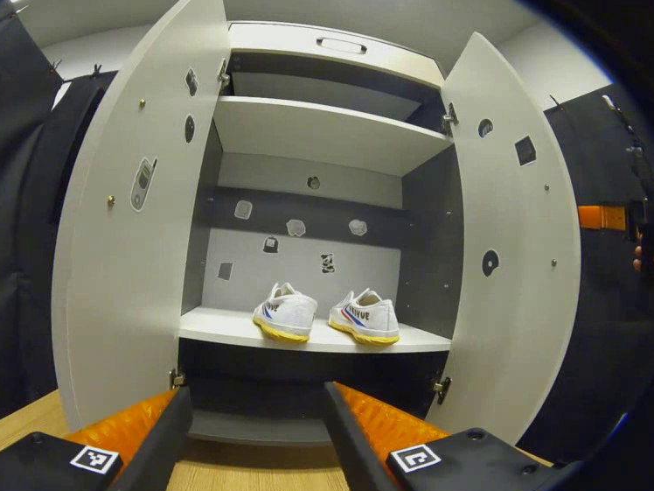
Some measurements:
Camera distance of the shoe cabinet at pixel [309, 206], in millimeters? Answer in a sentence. The z-distance from the camera to the shoe cabinet at pixel [309, 206] is 707 mm.
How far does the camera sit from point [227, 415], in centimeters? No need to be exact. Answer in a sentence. The camera is separated from point [227, 415] by 38 cm.
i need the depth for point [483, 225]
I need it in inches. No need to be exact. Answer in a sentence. Along the camera's viewing axis, point [483, 225] is 16 in out.
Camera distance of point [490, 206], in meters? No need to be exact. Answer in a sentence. Point [490, 206] has a depth from the camera of 0.40 m.
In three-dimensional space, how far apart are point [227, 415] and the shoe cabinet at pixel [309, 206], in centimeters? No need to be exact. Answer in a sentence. The vector from point [227, 415] to the shoe cabinet at pixel [309, 206] has a length of 57 cm.
